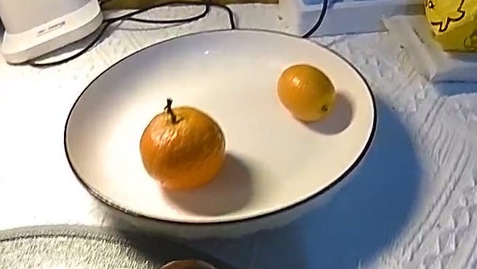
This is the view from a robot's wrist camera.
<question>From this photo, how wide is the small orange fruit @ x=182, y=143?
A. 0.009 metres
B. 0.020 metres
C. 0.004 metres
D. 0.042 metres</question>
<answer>D.</answer>
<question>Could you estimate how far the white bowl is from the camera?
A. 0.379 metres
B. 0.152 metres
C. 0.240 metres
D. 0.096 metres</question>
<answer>C.</answer>
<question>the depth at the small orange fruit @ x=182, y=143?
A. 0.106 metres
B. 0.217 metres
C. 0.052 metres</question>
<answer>B.</answer>
